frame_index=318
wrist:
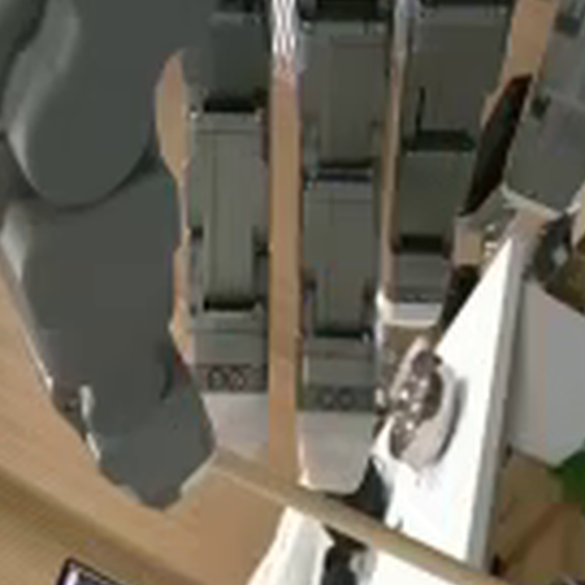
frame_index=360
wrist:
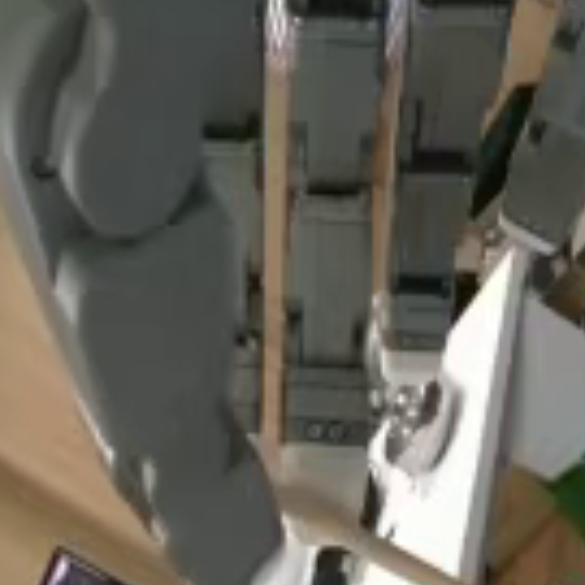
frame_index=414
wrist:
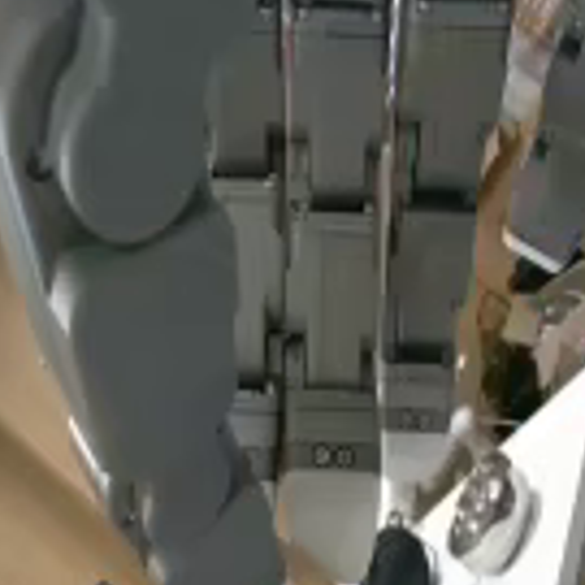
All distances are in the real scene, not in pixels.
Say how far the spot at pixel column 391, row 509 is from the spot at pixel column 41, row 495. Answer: It's about 2.0 meters.
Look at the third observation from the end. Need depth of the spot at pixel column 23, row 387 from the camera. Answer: Close to 2.5 meters.
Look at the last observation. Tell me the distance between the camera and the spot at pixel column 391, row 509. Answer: Estimated at 1.0 meters.
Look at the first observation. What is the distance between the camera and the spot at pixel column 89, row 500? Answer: It's 2.3 meters away.
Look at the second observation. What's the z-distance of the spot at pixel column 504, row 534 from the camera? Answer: The depth is 1.9 meters.
